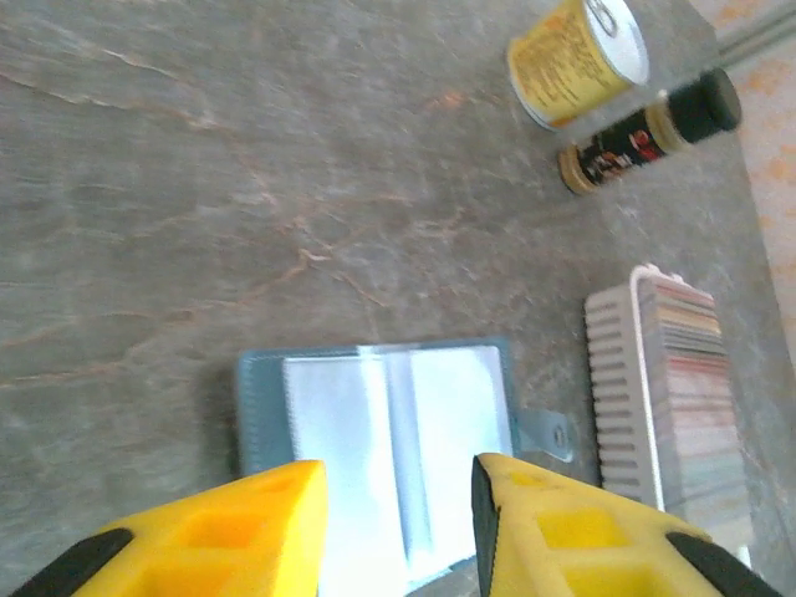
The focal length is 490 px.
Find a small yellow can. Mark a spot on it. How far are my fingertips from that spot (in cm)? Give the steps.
Where the fingertips would meet: pixel (398, 480), depth ≈ 9.4 cm
Small yellow can: pixel (585, 55), depth ≈ 30.3 cm
Forward = object depth - fingertip depth = 30.3 - 9.4 = 20.9 cm
Right of the fingertips ≈ 11.9 cm
Down from the fingertips ≈ -18.7 cm
Total distance = √(forward² + right² + down²) = √(20.9² + 11.9² + (-18.7)²) = 30.5 cm
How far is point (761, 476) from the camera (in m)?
0.460
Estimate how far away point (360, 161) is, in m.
0.242
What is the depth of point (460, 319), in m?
0.260
